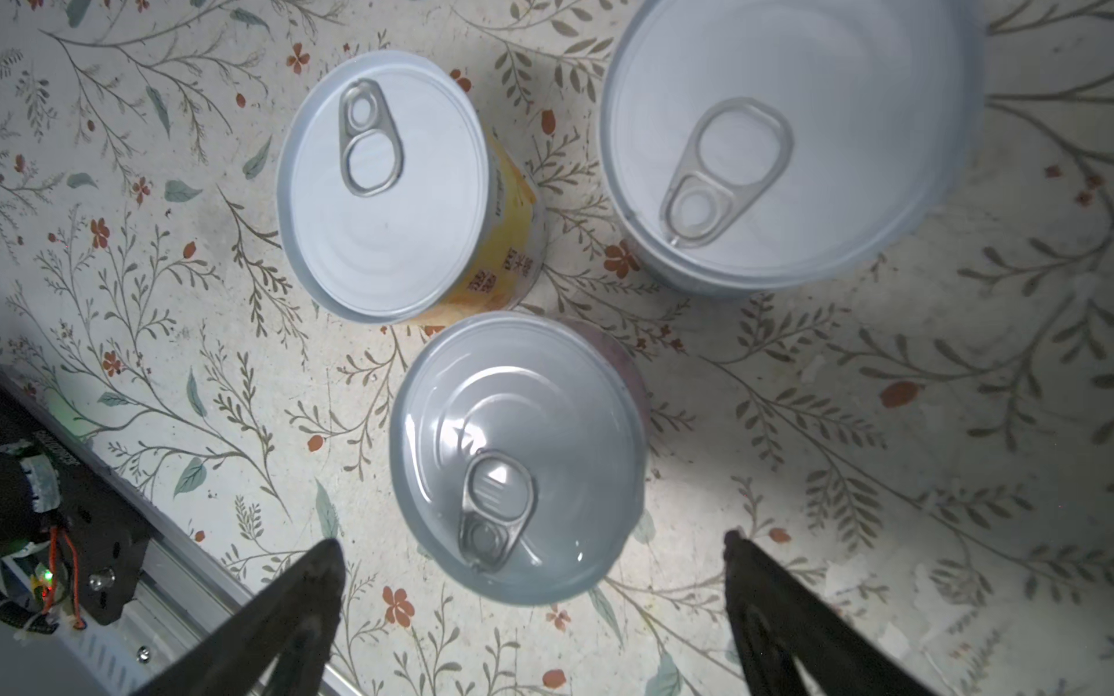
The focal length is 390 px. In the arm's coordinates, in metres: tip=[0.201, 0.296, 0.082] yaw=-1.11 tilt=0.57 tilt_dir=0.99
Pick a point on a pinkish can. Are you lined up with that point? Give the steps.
Pinkish can: at (518, 459)
Going straight down, the gripper lands at: (545, 540)
Error right in the picture ~ -0.007 m
Error up in the picture ~ 0.019 m
Picture right, in the arm's axes = (cos(yaw), sin(yaw)) = (cos(-1.11), sin(-1.11)) = (0.445, -0.896)
Picture up, in the arm's axes = (-sin(yaw), cos(yaw)) = (0.896, 0.445)
Move = error right * picture right + error up * picture up = -0.007 * (0.445, -0.896) + 0.019 * (0.896, 0.445) = (0.014, 0.015) m
New position = tip + move = (0.201, 0.296) + (0.014, 0.015) = (0.215, 0.311) m
Distance to move = sqrt(0.014**2 + 0.015**2) = 0.021 m
Lined up (within 0.02 m)? 0.021 >= 0.02, so no
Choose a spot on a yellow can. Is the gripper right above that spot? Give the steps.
Yellow can: at (386, 186)
Going straight down, the gripper lands at: (545, 540)
Error right in the picture ~ -0.048 m
Error up in the picture ~ 0.093 m
Picture right, in the arm's axes = (cos(yaw), sin(yaw)) = (cos(-1.11), sin(-1.11)) = (0.445, -0.896)
Picture up, in the arm's axes = (-sin(yaw), cos(yaw)) = (0.896, 0.445)
Move = error right * picture right + error up * picture up = -0.048 * (0.445, -0.896) + 0.093 * (0.896, 0.445) = (0.062, 0.084) m
New position = tip + move = (0.201, 0.296) + (0.062, 0.084) = (0.263, 0.380) m
Distance to move = sqrt(0.062**2 + 0.084**2) = 0.104 m
Lined up (within 0.02 m)? 0.104 >= 0.02, so no
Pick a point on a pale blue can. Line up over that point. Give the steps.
Pale blue can: at (784, 138)
Going straight down, the gripper lands at: (545, 540)
Error right in the picture ~ 0.057 m
Error up in the picture ~ 0.091 m
Picture right, in the arm's axes = (cos(yaw), sin(yaw)) = (cos(-1.11), sin(-1.11)) = (0.445, -0.896)
Picture up, in the arm's axes = (-sin(yaw), cos(yaw)) = (0.896, 0.445)
Move = error right * picture right + error up * picture up = 0.057 * (0.445, -0.896) + 0.091 * (0.896, 0.445) = (0.107, -0.011) m
New position = tip + move = (0.201, 0.296) + (0.107, -0.011) = (0.308, 0.285) m
Distance to move = sqrt(0.107**2 + (-0.011)**2) = 0.108 m
Lined up before the move (within 0.02 m)? 0.108 >= 0.02, so no
